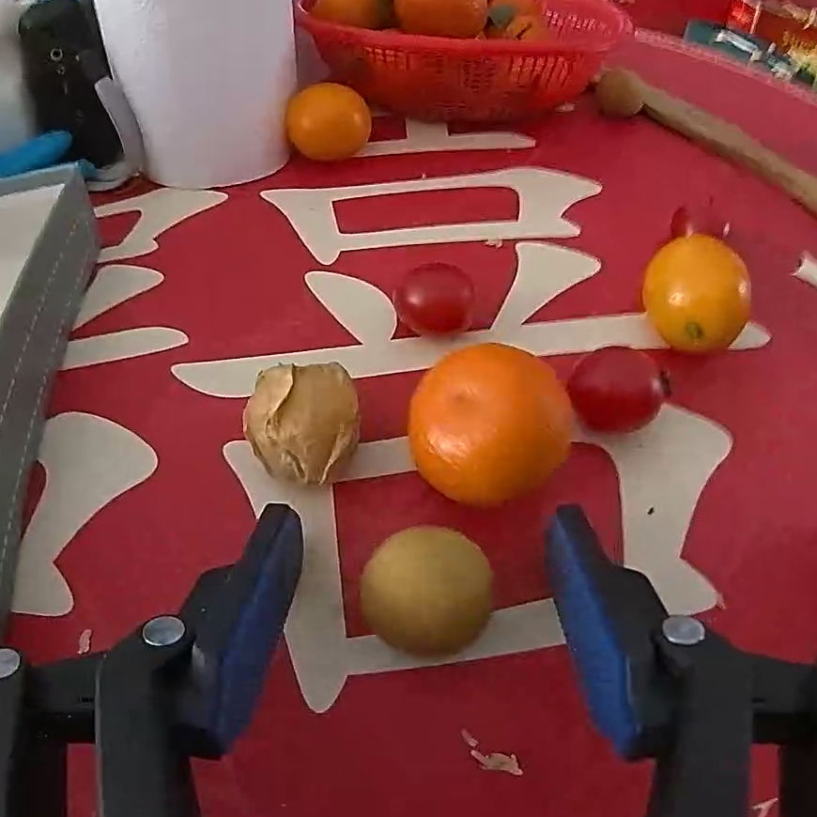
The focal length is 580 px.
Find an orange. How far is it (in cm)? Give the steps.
Pixel: (490, 413)
Endpoints: (412, 454), (565, 393)
Apparent size = √((565 - 412)² + (454 - 393)²) = 165 px
Physical size ≈ 3.4 cm
Distance = focal length · physical size / apparent size = 580 · 3.4 / 165 = 12.0 cm
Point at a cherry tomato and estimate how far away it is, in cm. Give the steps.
Pixel: (615, 388)
Endpoints: (603, 348), (634, 430)
Apparent size = √((634 - 603)² + (430 - 348)²) = 88 px
Physical size ≈ 2.1 cm
Distance = focal length · physical size / apparent size = 580 · 2.1 / 88 = 13.8 cm
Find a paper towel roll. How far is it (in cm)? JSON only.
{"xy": [198, 32], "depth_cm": 16.4}
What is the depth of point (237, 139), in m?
0.200
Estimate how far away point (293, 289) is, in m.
0.174
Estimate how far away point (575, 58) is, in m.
0.206
